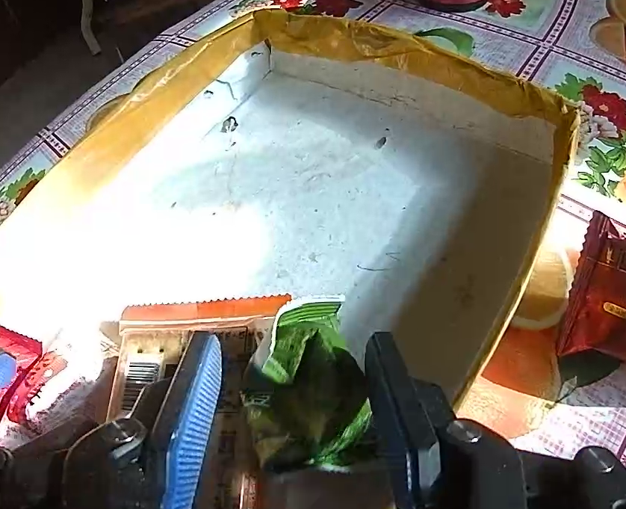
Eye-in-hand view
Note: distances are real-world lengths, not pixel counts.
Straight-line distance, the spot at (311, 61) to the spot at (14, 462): 23 cm.
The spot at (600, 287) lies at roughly 13 cm from the camera.
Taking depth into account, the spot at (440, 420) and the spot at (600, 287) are 9 cm apart.
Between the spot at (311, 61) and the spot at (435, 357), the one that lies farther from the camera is the spot at (311, 61).
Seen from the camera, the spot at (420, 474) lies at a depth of 7 cm.
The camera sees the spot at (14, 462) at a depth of 6 cm.
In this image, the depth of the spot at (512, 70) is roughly 23 cm.
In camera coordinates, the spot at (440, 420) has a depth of 8 cm.
